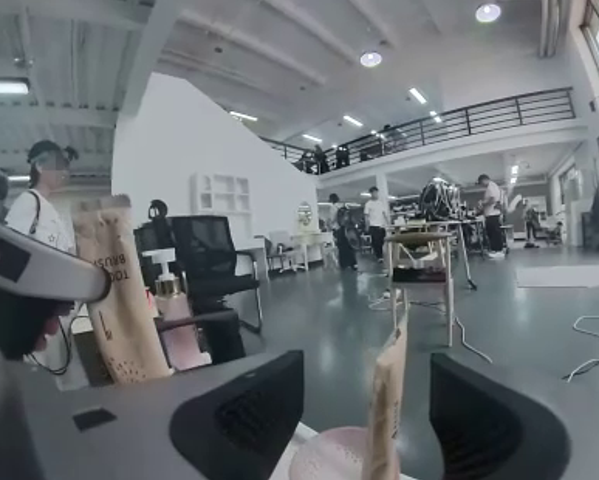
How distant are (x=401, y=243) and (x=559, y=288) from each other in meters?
1.779

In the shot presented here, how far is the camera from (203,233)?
2.054m

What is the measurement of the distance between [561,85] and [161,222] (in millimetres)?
7026

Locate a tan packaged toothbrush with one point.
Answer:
(384, 421)

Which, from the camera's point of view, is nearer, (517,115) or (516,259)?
(516,259)

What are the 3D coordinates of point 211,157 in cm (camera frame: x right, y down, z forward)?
(-157.6, -140.9, 405.4)

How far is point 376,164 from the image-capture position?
589.5cm

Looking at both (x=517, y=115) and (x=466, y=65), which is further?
(x=466, y=65)

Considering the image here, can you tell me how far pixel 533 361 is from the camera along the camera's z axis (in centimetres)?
68.3

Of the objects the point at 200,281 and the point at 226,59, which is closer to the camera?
the point at 200,281

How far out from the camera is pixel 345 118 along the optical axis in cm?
694.8

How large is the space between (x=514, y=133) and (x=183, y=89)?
21.160 ft

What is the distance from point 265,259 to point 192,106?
298.4cm

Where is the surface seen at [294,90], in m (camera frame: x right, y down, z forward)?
(-0.377, -4.900, 7.132)

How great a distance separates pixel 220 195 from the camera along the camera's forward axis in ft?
13.373

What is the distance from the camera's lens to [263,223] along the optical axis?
464.9 cm

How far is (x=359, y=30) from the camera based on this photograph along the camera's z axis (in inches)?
181.50

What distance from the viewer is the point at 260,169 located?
15.506ft
